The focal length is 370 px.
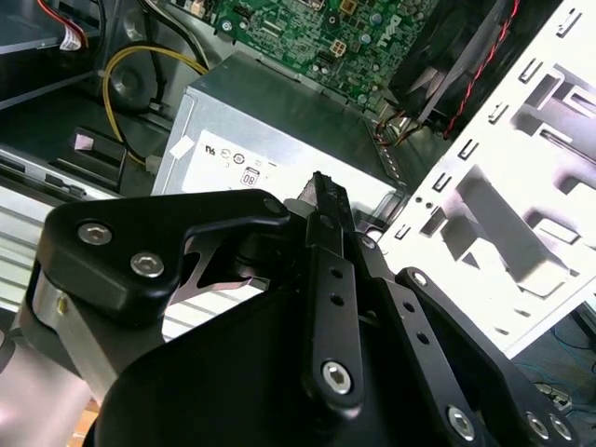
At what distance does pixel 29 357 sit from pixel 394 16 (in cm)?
49.2

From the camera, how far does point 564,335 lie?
1.63 metres

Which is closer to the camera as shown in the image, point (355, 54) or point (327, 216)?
point (327, 216)

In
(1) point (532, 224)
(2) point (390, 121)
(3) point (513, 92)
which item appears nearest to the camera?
(3) point (513, 92)

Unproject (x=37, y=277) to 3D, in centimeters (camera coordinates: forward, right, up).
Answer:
(7.8, -5.5, -1.2)

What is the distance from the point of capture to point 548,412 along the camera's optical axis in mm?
83

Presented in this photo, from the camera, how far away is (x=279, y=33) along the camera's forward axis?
30.6 cm

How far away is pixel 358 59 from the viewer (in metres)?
0.31

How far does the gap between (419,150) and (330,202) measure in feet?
0.48

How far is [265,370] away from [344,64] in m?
0.30

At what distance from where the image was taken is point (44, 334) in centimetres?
8.2

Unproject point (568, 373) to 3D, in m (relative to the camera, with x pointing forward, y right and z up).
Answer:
(1.793, 1.335, -0.754)

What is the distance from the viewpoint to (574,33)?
0.530 feet

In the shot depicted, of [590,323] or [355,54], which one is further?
[590,323]

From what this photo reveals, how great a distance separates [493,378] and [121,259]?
3.53 inches

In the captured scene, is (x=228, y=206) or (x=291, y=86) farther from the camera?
(x=291, y=86)

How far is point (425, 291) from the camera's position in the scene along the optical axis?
111 millimetres

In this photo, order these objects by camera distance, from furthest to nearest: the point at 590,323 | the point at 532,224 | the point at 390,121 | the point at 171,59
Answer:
the point at 590,323
the point at 532,224
the point at 171,59
the point at 390,121

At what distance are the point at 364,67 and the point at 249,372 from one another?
304 mm

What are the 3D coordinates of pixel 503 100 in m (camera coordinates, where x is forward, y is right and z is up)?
(0.177, 0.100, 0.058)

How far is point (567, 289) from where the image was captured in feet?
1.51

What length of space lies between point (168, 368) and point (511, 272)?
0.964 feet

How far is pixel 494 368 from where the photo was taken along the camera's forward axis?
90mm
